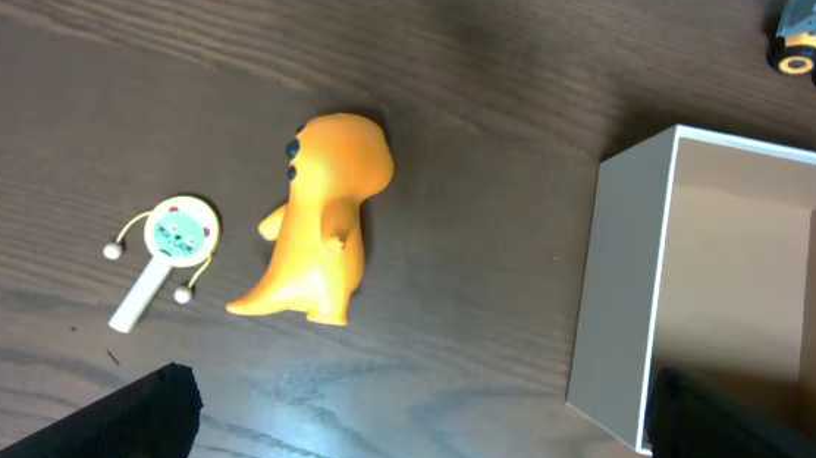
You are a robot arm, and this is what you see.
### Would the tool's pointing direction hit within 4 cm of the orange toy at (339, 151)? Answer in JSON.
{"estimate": false}

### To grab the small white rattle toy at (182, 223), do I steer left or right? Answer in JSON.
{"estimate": "left"}

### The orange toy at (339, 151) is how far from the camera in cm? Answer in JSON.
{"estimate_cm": 29.9}

